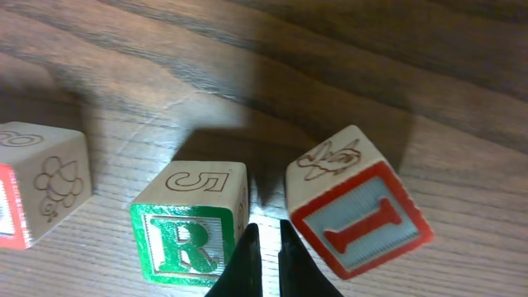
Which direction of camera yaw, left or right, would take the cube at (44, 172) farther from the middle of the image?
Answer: Right.
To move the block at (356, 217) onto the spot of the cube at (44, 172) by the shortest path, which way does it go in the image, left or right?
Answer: Left.
